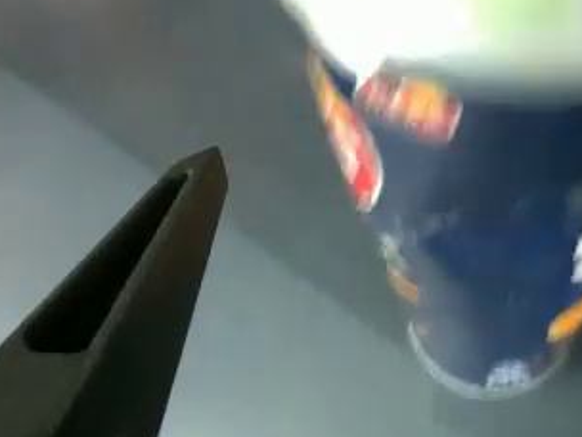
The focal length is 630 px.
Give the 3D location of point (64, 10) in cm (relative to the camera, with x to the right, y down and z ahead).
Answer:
(-12.7, -12.0, 39.1)

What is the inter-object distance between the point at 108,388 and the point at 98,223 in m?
0.244

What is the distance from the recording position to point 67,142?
34.6 cm

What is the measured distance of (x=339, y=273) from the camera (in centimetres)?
28.1

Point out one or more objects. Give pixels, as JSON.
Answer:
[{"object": "blue can", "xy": [514, 211]}]

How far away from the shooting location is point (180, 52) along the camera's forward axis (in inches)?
14.23

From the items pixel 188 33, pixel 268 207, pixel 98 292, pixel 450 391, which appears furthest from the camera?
pixel 188 33

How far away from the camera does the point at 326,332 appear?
270 mm

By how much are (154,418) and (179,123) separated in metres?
0.255

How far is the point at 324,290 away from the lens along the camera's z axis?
27.9 cm

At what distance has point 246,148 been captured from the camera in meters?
0.322

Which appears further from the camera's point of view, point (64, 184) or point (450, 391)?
point (64, 184)

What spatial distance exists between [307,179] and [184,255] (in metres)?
0.200

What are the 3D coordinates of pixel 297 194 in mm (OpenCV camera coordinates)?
(5, -11, 305)

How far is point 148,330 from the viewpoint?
3.83 inches

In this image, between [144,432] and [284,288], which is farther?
[284,288]

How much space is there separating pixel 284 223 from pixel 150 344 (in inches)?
8.00

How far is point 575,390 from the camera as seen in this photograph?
0.763 feet
